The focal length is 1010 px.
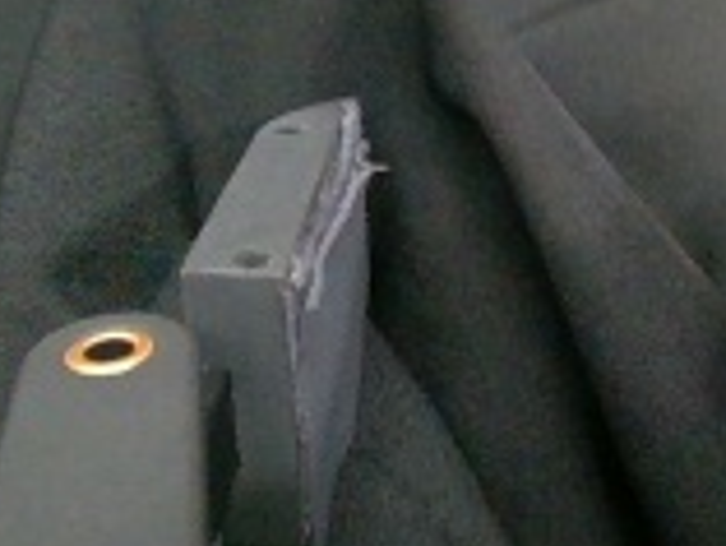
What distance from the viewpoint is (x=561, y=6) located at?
122mm

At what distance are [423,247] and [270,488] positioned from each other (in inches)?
1.30

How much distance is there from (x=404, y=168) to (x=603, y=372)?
0.095ft

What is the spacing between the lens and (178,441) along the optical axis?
0.063 meters

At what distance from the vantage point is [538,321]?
99 mm

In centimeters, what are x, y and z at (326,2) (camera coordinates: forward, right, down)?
(11.0, -0.4, -3.0)

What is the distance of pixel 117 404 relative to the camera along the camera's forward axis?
6.6 cm

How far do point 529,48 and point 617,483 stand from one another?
5.2 cm

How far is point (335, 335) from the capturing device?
0.278 ft

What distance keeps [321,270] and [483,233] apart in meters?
0.027

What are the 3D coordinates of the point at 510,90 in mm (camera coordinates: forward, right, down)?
(103, 16, -19)

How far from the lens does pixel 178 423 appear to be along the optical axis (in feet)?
0.211

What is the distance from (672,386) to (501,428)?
1.7 centimetres

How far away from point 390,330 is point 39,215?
0.035 m

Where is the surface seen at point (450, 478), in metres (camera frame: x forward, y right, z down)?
(0.097, 0.009, 0.019)

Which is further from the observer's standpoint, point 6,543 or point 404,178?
point 404,178

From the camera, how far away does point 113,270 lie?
0.321ft

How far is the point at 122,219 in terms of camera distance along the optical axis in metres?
0.098

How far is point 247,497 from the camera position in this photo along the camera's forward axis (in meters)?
0.078

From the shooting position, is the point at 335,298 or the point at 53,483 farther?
the point at 335,298

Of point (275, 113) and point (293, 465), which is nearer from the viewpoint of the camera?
point (293, 465)
